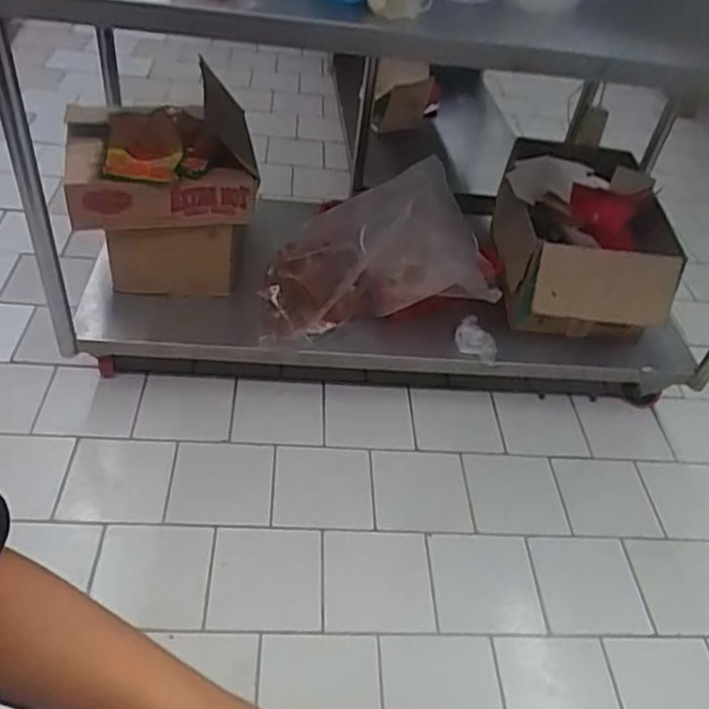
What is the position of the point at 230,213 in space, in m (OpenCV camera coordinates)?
(-0.238, -0.270, 1.284)

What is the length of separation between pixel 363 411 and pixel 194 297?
17.39 inches

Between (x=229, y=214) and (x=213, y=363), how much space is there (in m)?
0.310

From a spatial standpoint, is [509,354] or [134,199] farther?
[509,354]

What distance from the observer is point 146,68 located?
2.280 meters

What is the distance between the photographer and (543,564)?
48.84 inches

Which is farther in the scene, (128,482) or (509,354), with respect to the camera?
(509,354)

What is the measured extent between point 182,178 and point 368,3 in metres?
0.472

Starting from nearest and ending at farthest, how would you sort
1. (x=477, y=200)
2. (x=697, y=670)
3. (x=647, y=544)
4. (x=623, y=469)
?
(x=697, y=670) → (x=647, y=544) → (x=623, y=469) → (x=477, y=200)

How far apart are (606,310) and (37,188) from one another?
43.15 inches

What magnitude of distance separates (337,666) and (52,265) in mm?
874

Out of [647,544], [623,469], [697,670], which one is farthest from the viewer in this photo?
[623,469]

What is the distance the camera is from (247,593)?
1154 millimetres

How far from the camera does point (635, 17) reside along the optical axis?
1165mm

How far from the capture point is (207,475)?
4.290 ft

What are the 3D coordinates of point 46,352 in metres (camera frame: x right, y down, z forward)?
(-0.660, -0.005, 1.436)

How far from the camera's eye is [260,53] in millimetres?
2166

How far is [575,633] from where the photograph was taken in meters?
1.148

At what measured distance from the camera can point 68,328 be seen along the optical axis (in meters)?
1.280

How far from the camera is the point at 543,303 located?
4.429 ft

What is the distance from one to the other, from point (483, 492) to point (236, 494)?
0.489m

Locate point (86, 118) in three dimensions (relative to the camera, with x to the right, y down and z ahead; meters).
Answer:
(-0.527, -0.463, 1.315)

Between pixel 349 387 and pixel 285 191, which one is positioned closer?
pixel 349 387
